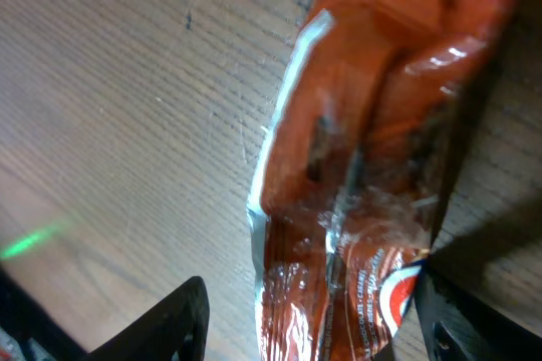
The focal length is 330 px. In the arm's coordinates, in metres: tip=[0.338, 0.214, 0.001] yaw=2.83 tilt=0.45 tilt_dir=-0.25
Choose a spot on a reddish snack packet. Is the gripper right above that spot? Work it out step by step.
Reddish snack packet: pixel (387, 54)
Spot straight below the gripper: (305, 298)
Gap right in the picture: about 0.016 m
Gap up in the picture: about 0.067 m
Picture right, in the arm's axes = (cos(yaw), sin(yaw)) = (cos(2.83), sin(2.83)) = (-0.952, 0.307)
Picture up, in the arm's axes = (-sin(yaw), cos(yaw)) = (-0.307, -0.952)
Move = gap right * picture right + gap up * picture up = 0.016 * (-0.952, 0.307) + 0.067 * (-0.307, -0.952) = (-0.036, -0.059) m
Goal = tip + move = (0.338, 0.214) + (-0.036, -0.059) = (0.302, 0.155) m
Distance to move = sqrt((-0.036)^2 + (-0.059)^2) = 0.069 m
Lined up (within 0.02 m)? 0.069 >= 0.02, so no
